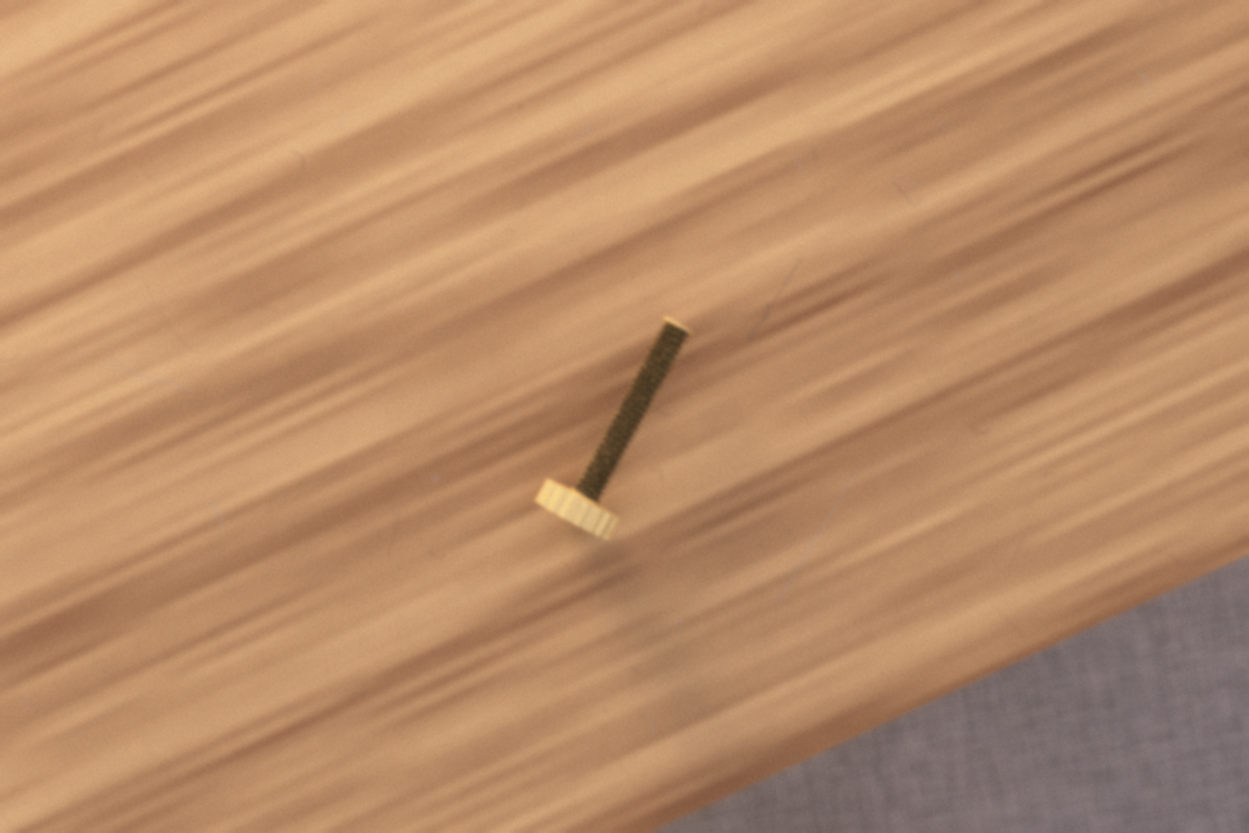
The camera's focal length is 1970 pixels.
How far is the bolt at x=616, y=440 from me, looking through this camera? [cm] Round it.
28 cm.
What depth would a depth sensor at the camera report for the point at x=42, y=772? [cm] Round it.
28 cm.
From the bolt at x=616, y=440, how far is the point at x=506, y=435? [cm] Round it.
2 cm.
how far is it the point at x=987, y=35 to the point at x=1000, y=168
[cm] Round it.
2 cm.
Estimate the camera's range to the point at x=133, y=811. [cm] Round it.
28 cm.
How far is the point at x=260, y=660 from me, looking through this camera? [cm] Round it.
28 cm.
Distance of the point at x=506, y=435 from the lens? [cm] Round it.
28 cm.
